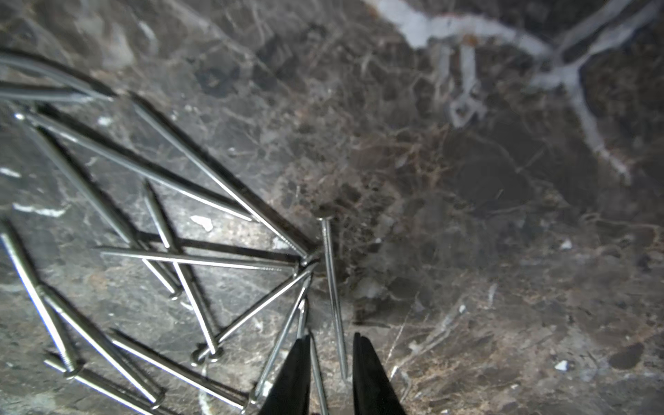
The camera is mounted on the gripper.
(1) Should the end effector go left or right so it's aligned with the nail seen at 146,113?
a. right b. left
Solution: b.
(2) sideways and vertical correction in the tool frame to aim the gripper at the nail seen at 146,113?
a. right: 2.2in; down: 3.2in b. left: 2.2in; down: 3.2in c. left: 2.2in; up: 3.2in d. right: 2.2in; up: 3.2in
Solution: c.
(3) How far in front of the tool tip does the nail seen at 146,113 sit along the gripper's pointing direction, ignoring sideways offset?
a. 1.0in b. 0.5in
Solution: b.
